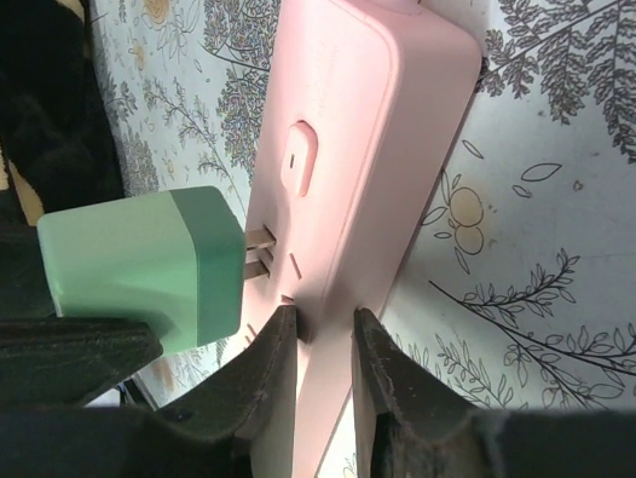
**is the teal plug on the right or left of the robot hand in this shot?
(A) right (B) left**
(B)

**Judging by the photo, is the teal plug more to the left or more to the right than the pink power strip?
(A) left (B) right**
(A)

**Considering only the image's vertical axis, to reach the teal plug, which way does the pink power strip need to move?
(A) down (B) up**
(A)

